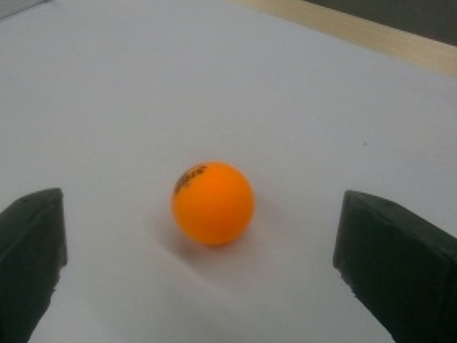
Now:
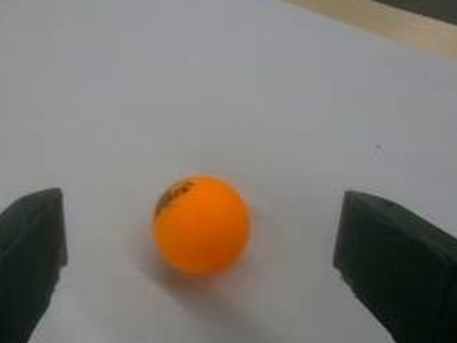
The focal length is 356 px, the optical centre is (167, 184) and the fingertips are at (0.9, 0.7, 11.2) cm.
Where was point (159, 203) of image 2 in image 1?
[178, 183]
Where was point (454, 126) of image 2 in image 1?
[442, 132]
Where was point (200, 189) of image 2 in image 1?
[213, 172]
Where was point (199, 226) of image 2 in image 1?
[213, 201]
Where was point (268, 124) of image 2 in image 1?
[269, 126]
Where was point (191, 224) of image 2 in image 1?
[206, 200]
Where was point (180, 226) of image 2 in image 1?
[195, 202]
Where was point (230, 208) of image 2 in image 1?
[238, 189]
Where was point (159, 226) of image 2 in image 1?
[177, 202]
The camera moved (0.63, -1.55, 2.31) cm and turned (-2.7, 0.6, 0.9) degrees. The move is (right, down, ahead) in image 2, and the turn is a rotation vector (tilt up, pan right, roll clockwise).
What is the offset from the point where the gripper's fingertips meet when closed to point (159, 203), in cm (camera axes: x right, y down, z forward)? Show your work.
Same point in image 1: (178, 183)
Lens distortion: small
Without the rotation = (178, 183) rotated by (2.7, -0.6, -0.9) degrees = (174, 166)
Shift in y = 166 - 203 = -37 px
Pixels from centre = 166 - 184 = -18 px
Depth = (focal length · move down - pixels from centre · move ahead) / shift = (356 · (-1.55) - (-18) · 2.31) / (-37) = (-551.8 - (-41.58)) / (-37) = -510.22 / (-37) = 13.8 cm
Right of the camera = (x - centre x) · depth / focal length = (159 - 167) · 13.8 / 356 = -0.3 cm
Down from the camera = (y - centre y) · depth / focal length = (203 - 184) · 13.8 / 356 = 0.7 cm
Offset = (right, down, depth) - fingertips = (-0.3, 0.7, 13.8) - (0.9, 0.7, 11.2) = (-1.2, 0.0, 2.6) cm
Would the fingertips close on that exact spot? no
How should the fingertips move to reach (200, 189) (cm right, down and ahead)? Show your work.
Same point in image 1: (213, 172)
Lens distortion: small
Without the rotation = (213, 172) rotated by (2.7, -0.6, -0.9) degrees = (209, 154)
Shift in y = 154 - 189 = -35 px
Pixels from centre = 154 - 184 = -30 px
Depth = (focal length · move down - pixels from centre · move ahead) / shift = (356 · (-1.55) - (-30) · 2.31) / (-35) = (-551.8 - (-69.3)) / (-35) = -482.5 / (-35) = 13.8 cm
Right of the camera = (x - centre x) · depth / focal length = (200 - 167) · 13.8 / 356 = 1.3 cm
Down from the camera = (y - centre y) · depth / focal length = (189 - 184) · 13.8 / 356 = 0.2 cm
Offset = (right, down, depth) - fingertips = (1.3, 0.2, 13.8) - (0.9, 0.7, 11.2) = (0.4, -0.5, 2.6) cm
Would the fingertips close on that exact spot? no
